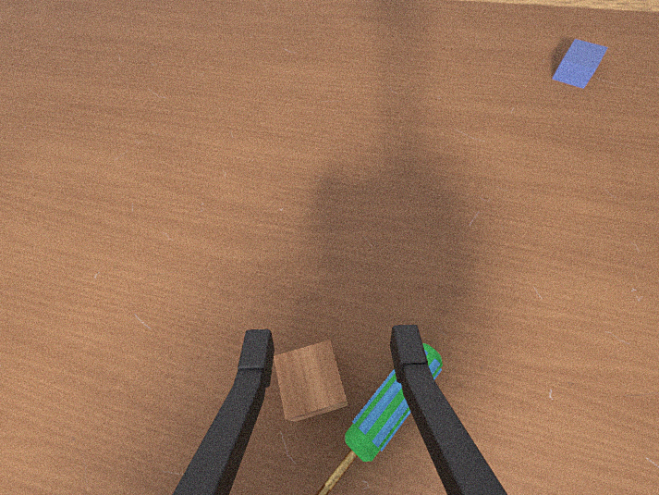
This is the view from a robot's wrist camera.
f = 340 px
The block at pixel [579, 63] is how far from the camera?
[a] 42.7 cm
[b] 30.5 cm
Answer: b
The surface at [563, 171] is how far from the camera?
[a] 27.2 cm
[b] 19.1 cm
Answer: a
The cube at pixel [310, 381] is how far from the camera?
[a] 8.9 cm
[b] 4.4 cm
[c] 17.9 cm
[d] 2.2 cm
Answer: c
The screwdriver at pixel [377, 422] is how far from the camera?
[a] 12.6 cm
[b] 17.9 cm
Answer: b
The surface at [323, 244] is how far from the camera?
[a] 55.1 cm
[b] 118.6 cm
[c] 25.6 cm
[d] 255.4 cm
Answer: c
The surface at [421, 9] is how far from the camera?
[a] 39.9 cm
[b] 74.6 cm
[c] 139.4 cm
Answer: a
